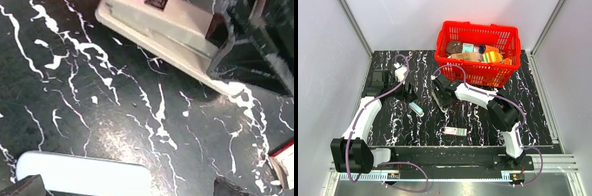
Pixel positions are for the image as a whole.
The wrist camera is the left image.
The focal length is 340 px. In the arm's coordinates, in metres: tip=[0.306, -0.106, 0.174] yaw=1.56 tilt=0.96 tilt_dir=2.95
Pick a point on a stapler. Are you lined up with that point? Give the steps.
Stapler: at (160, 15)
Where the gripper would land if it went straight down: (90, 174)
Error right in the picture ≈ 0.050 m
Error up in the picture ≈ 0.125 m
Picture right, in the arm's axes = (cos(yaw), sin(yaw)) = (cos(1.56), sin(1.56)) = (0.011, 1.000)
Picture up, in the arm's axes = (-sin(yaw), cos(yaw)) = (-1.000, 0.011)
Move = error right · picture right + error up · picture up = 0.050 · (0.011, 1.000) + 0.125 · (-1.000, 0.011) = (-0.124, 0.051) m
New position = tip + move = (0.306, -0.106) + (-0.124, 0.051) = (0.182, -0.055) m
Length of the move = √((-0.124)² + 0.051²) = 0.134 m
Lined up (within 0.02 m)? 0.134 ≥ 0.02, so no
